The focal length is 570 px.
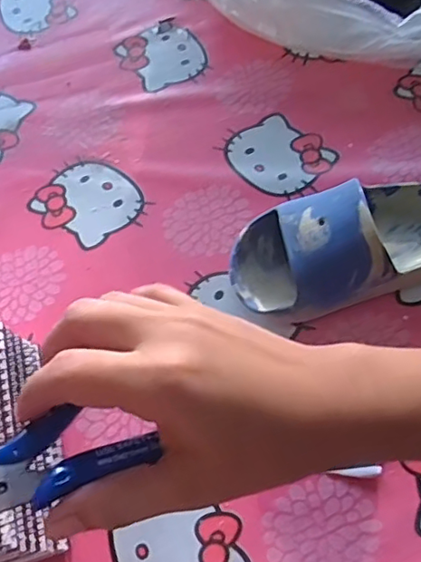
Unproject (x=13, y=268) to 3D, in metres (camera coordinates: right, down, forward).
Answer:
(-0.147, -0.009, 0.442)

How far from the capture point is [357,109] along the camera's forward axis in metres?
0.477

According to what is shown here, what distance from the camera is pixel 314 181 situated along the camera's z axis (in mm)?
446

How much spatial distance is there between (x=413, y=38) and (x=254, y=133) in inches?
6.19

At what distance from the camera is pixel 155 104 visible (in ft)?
1.647

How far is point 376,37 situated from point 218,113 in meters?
0.148

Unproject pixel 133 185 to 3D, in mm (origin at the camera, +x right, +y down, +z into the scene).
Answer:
(-61, -77, 465)

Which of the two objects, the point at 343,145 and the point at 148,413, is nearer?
the point at 148,413

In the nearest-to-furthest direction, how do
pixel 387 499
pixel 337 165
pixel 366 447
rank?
pixel 366 447, pixel 387 499, pixel 337 165

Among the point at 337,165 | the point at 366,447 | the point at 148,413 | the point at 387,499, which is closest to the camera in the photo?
the point at 148,413

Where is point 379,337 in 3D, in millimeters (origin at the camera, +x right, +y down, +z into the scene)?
(116, 38, 379)

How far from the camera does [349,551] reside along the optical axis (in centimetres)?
32.3

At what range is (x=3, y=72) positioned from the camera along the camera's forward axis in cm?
54.5

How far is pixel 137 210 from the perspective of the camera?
1.486 ft

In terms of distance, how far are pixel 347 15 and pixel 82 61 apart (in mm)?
242

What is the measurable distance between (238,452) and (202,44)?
1.402ft

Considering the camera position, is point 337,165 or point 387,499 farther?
point 337,165

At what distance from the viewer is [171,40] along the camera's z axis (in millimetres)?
537

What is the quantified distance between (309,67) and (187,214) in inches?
7.24

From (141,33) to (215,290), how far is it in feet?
0.934

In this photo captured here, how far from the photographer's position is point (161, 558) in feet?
1.103

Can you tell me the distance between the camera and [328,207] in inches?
14.65

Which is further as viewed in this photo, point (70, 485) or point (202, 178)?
point (202, 178)
